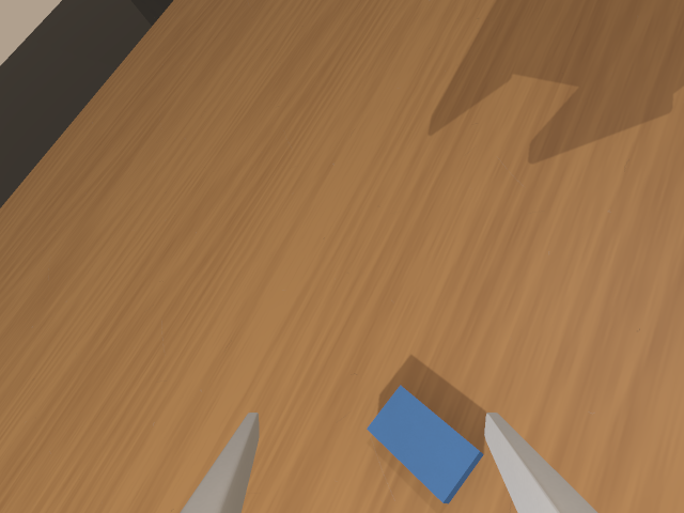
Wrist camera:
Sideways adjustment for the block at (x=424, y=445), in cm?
It's 3.5 centimeters right.

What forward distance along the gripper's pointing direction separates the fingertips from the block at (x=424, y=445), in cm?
That'd be 8.8 centimeters.

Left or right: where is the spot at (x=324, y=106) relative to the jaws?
Left, judging by the image.

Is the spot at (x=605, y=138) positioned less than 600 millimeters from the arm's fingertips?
Yes.

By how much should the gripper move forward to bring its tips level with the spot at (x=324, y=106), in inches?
About 13.2 inches, forward only.

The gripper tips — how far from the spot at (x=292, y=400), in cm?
roughly 17.3 centimeters

